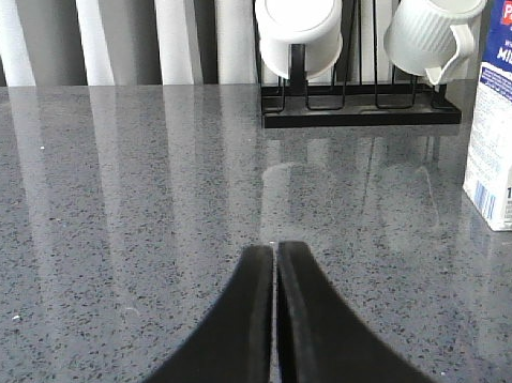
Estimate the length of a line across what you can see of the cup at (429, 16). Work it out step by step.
Physical size ≈ 8.6 cm
Edges: (399, 2), (474, 37)
Apparent size = √((474 − 399)² + (37 − 2)²) = 83 px
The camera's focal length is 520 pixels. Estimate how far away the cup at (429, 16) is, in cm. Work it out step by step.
Depth = focal length × physical size / apparent size = 520 × 8.6 / 83 = 53.9 cm
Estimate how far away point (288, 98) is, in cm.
65.8
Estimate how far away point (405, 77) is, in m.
0.695
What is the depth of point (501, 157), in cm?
35.9
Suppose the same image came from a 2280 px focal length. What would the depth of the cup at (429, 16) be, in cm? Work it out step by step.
Depth = focal length × physical size / apparent size = 2280 × 8.6 / 83 = 236.2 cm
